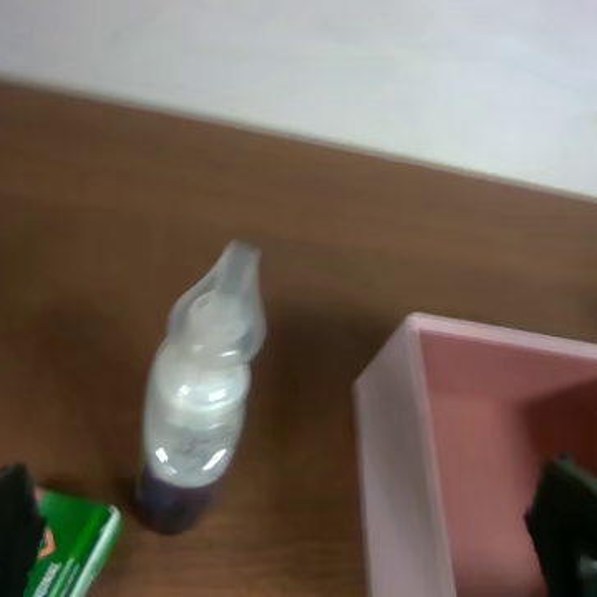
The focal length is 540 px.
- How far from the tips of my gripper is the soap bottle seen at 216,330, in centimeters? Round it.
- ~11 cm
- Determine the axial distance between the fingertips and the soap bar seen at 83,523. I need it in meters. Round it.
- ~0.12 m
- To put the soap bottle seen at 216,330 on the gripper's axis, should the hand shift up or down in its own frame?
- down
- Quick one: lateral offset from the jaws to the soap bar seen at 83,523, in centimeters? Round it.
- left by 10 cm
